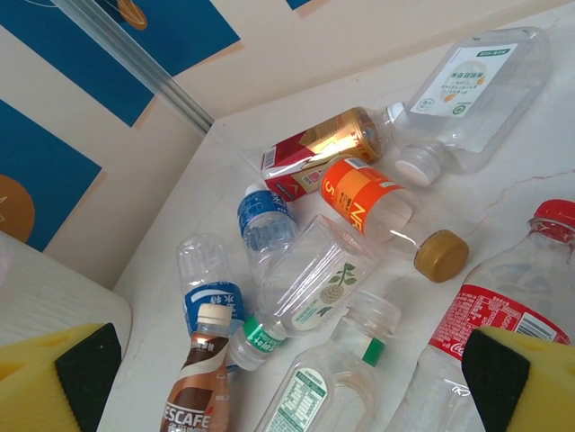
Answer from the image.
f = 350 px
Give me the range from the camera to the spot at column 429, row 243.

26.9 centimeters.

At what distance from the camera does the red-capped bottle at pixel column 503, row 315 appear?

19.8 centimeters.

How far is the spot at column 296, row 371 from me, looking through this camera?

26.0 centimeters.

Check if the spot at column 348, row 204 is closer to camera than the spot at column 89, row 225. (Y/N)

Y.

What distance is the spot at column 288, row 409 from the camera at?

24.6 centimeters.

